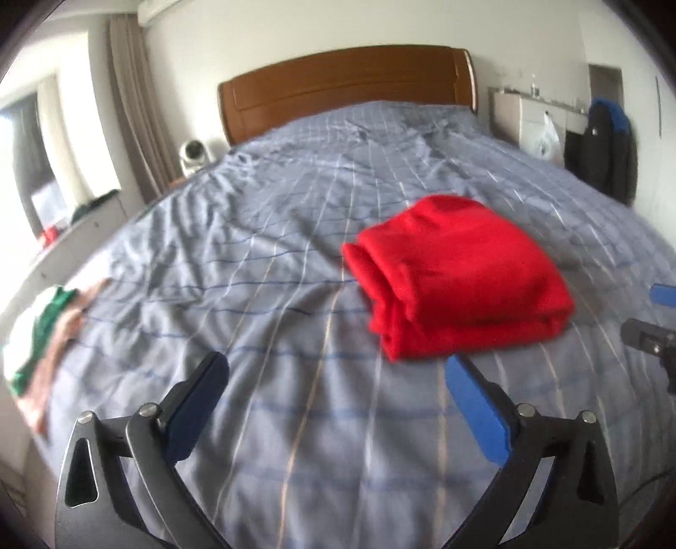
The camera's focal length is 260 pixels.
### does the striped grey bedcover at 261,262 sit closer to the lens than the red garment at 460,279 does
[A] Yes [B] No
B

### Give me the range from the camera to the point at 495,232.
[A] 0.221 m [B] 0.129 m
A

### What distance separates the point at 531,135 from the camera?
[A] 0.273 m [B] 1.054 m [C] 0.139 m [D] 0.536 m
B

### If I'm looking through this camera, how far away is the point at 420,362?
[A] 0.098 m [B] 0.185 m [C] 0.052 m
B

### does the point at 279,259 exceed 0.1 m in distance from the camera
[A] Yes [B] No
A

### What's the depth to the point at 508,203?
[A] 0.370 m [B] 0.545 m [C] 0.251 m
A

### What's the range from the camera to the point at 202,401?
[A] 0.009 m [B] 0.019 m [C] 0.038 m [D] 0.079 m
D

